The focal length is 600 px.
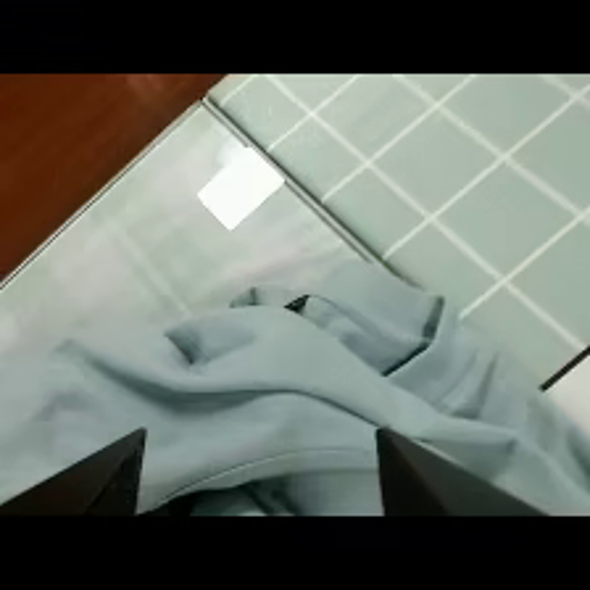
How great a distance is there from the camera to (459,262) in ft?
1.02

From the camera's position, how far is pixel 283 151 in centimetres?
36.3

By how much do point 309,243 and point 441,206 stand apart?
2.87 inches

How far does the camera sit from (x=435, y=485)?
15.0 centimetres

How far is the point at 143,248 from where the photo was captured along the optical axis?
373 millimetres

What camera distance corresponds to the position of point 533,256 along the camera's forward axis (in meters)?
0.30

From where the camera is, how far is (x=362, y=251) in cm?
32.9

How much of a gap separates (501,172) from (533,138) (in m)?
0.02

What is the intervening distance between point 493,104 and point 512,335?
0.13m

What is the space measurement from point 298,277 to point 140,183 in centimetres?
13.0

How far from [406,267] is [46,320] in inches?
8.73

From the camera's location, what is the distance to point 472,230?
315mm

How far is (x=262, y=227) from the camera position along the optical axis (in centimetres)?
35.1

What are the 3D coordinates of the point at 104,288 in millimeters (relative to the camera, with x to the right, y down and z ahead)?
(-94, -25, 374)

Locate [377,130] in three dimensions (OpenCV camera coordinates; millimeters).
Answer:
(70, -115, 348)

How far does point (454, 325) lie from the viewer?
0.979 feet

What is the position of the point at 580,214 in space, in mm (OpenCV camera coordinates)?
(161, -57, 301)

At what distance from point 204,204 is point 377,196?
0.10m
